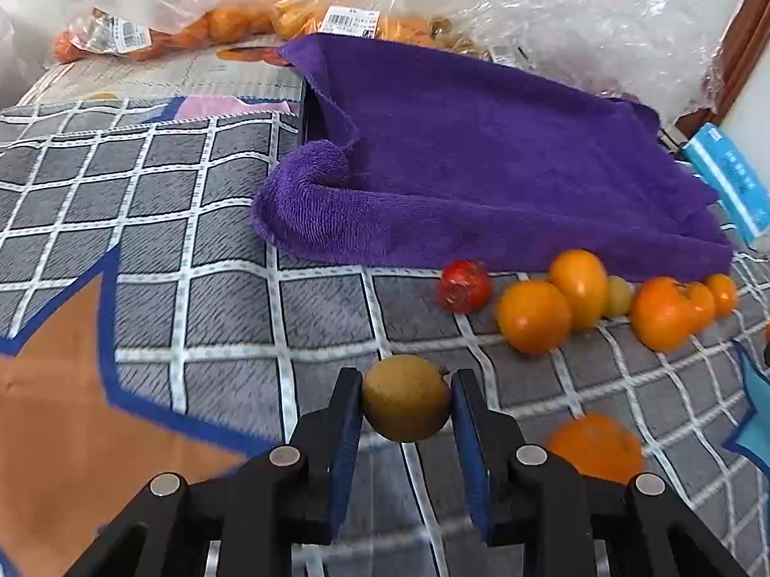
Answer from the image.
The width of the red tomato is 2.5cm.
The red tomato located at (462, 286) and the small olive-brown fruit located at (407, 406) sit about 8.0cm from each other.
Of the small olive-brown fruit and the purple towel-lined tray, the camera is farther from the purple towel-lined tray.
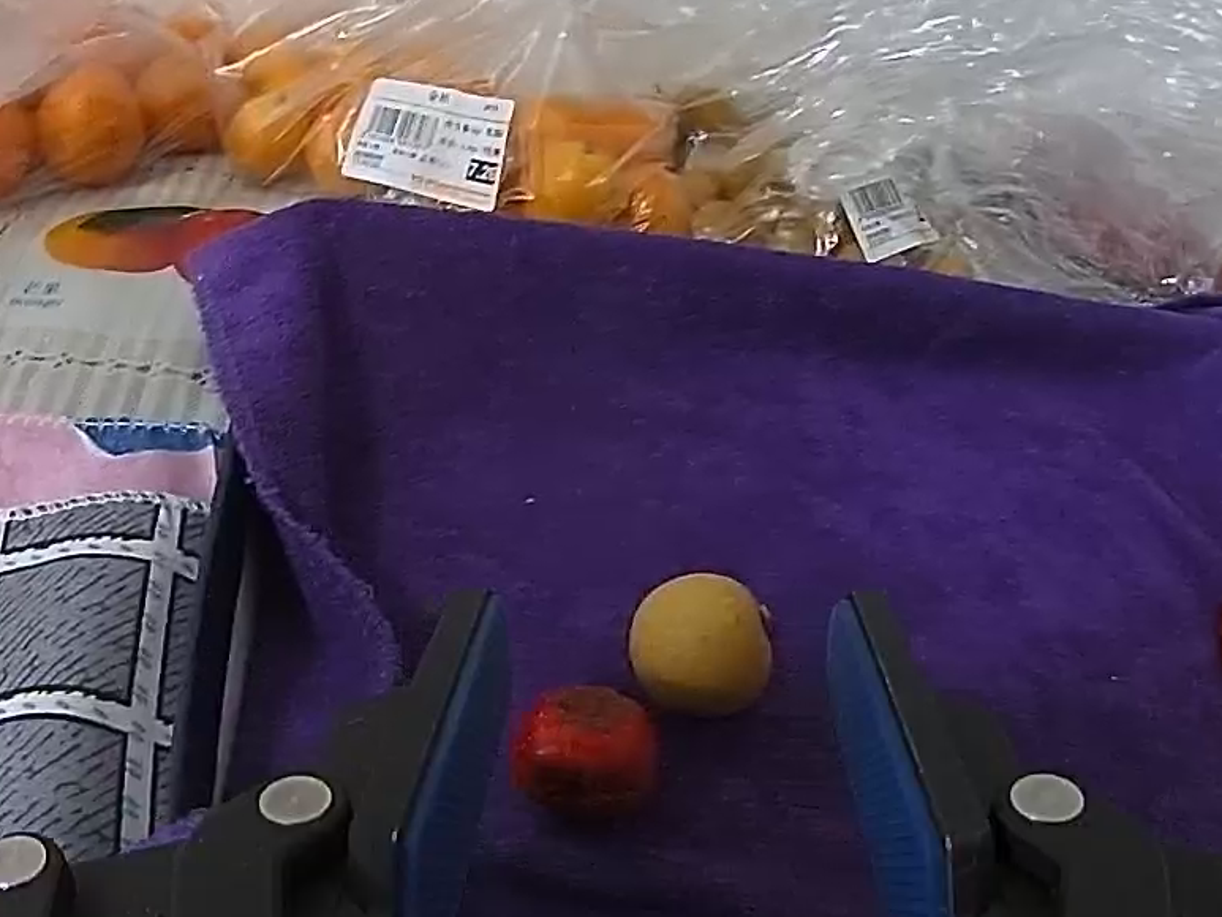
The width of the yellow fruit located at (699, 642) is 2.7cm.
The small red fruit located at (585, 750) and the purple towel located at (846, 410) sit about 15.3cm from each other.
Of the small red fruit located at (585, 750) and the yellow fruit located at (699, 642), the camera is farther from the yellow fruit.
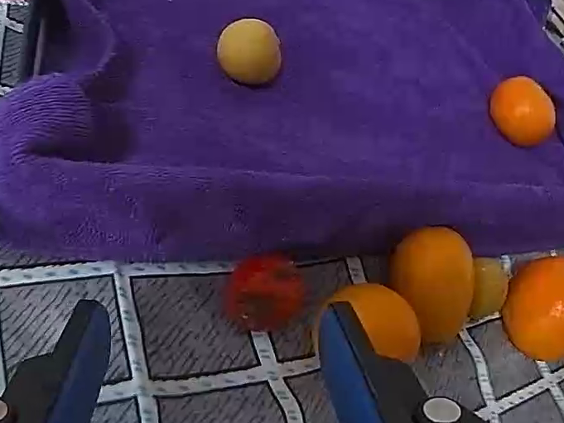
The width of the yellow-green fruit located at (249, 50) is 2.7cm.
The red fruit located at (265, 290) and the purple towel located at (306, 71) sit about 12.2cm from each other.
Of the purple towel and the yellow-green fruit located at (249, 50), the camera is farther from the purple towel.
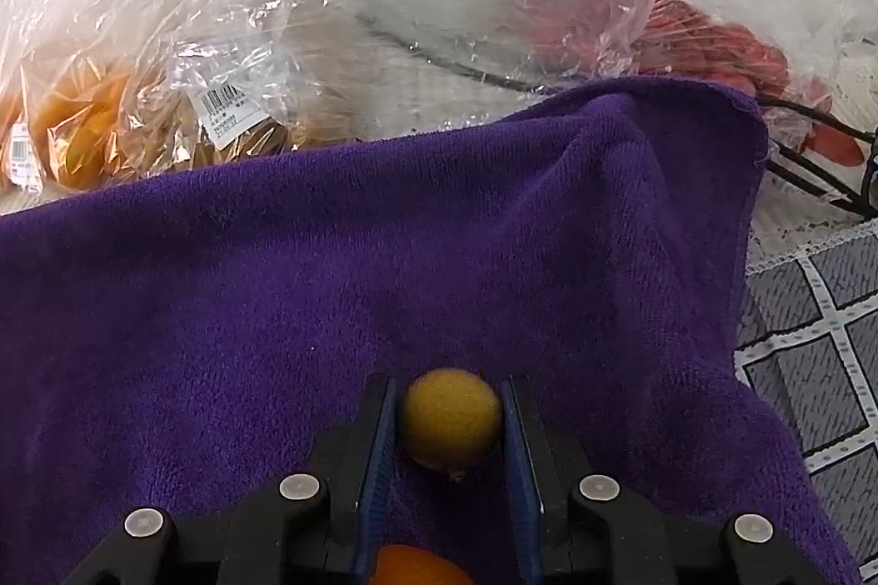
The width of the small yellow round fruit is 2.2cm.
